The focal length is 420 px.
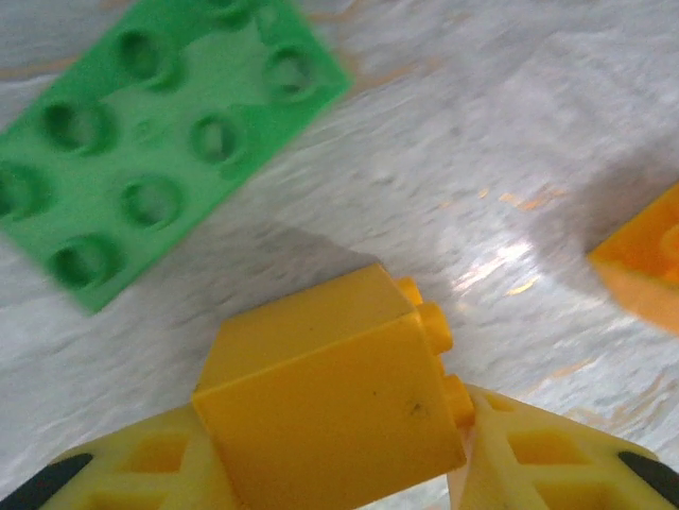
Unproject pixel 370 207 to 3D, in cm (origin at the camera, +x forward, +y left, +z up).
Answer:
(9.5, -0.6, 1.1)

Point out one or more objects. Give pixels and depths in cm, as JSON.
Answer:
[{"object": "chunky orange-yellow plastic brick", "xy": [330, 408], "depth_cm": 6.7}]

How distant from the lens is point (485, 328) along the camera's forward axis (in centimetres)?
10.4

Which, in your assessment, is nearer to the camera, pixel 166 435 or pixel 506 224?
pixel 166 435

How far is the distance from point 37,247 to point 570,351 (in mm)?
121

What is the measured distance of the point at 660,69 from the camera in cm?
9.3

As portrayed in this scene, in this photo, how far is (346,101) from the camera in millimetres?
89

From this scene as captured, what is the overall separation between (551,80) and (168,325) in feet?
0.339

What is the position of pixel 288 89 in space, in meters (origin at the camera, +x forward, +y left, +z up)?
(0.070, 0.010, 0.028)

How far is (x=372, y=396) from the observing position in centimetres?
6.8

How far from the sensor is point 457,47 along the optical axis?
8.8 cm

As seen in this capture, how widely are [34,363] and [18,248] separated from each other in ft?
0.129

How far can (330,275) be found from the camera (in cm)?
9.8

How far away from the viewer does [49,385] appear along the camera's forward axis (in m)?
0.098

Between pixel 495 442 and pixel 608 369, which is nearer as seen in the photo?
pixel 495 442

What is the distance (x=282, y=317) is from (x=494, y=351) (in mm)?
56

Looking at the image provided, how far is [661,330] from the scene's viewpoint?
10.9 cm
